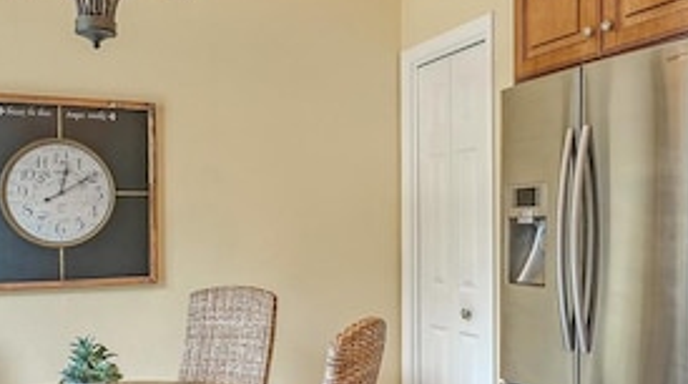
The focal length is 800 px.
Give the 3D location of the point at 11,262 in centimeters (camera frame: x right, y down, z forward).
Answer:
(-132, 29, 324)

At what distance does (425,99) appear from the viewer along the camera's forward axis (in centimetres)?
387

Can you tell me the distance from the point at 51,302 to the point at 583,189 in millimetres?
2159

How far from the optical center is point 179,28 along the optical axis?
141 inches

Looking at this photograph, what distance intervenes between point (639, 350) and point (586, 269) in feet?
1.01

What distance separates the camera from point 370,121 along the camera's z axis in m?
3.94

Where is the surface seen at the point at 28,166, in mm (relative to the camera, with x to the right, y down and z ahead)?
(-1254, -93, 3271)

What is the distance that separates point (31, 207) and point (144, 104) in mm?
630

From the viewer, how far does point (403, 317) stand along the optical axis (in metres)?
3.93

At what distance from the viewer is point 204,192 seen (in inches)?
142

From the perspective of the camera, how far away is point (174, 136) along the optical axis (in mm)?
3546

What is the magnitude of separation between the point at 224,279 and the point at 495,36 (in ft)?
5.20

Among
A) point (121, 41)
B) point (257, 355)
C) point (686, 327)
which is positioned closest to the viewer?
point (686, 327)

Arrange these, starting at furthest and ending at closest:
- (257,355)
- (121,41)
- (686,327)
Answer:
(121,41) > (257,355) > (686,327)

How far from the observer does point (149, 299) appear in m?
3.47

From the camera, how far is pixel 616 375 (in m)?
2.38

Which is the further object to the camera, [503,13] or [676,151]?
[503,13]

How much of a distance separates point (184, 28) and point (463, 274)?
5.36 feet

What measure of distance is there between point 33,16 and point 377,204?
1713 mm

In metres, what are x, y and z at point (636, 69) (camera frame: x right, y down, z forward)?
(0.87, -0.36, 2.38)

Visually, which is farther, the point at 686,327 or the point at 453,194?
the point at 453,194

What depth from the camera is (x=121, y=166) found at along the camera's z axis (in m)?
3.43

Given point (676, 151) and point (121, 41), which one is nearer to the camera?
point (676, 151)
